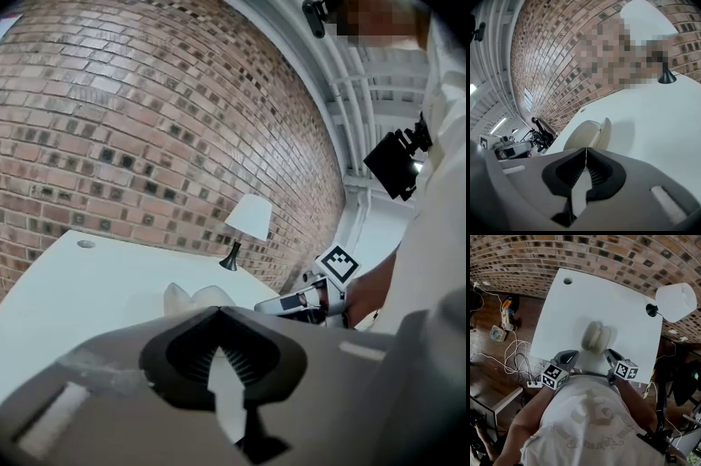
[request] The point at x=269, y=165 is how far from the point at x=300, y=235?
(A) 42 centimetres (B) 22 centimetres (C) 82 centimetres
[reply] (C) 82 centimetres
[request] How far does the point at x=108, y=248 lie from the point of view of this shot?
(A) 18 centimetres (B) 33 centimetres (C) 58 centimetres
[reply] (B) 33 centimetres
[request] What is the distance between the point at x=287, y=296 and the point at x=108, y=248, measured point to point?
(A) 49 centimetres (B) 86 centimetres
[reply] (A) 49 centimetres
[request] Find the distance between the point at x=168, y=178 and the camera.
(A) 47 centimetres (B) 25 centimetres
[reply] (A) 47 centimetres
